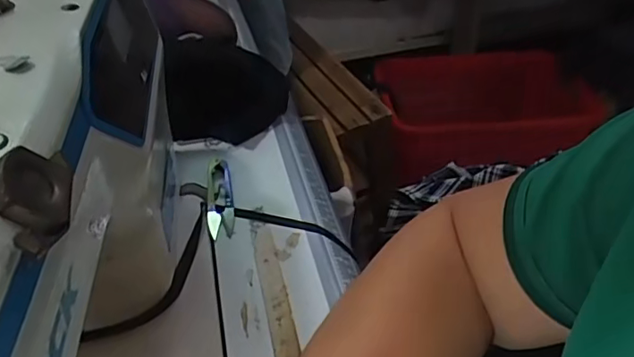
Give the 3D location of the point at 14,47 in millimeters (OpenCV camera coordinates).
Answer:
(-136, -59, 248)

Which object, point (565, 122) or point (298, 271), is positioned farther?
point (565, 122)

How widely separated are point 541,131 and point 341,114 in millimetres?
559

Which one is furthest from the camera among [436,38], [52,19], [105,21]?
[436,38]

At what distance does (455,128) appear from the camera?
4.185 feet

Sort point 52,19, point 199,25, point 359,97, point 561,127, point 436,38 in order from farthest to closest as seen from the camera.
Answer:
point 436,38 > point 561,127 > point 359,97 > point 199,25 > point 52,19

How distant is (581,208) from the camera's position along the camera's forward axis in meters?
0.28

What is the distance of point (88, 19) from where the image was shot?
28.1 centimetres

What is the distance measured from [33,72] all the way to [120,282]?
177 mm

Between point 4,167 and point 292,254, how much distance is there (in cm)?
29.7

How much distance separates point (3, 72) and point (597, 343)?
29.5cm

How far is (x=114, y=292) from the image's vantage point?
1.215 feet

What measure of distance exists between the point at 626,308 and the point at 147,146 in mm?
264

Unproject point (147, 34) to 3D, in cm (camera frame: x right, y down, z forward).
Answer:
(-12.0, -10.1, 38.6)

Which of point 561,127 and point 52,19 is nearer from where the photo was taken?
point 52,19

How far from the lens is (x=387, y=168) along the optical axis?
1.31 metres

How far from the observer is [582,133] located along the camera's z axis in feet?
4.79

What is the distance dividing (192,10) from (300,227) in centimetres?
33.0

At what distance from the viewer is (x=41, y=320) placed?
178 mm

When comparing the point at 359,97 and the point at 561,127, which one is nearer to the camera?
the point at 359,97

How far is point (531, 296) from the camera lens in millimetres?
316

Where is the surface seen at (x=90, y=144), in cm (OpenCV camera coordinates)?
(-10.2, -1.5, 24.8)

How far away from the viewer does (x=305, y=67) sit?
140.6 centimetres
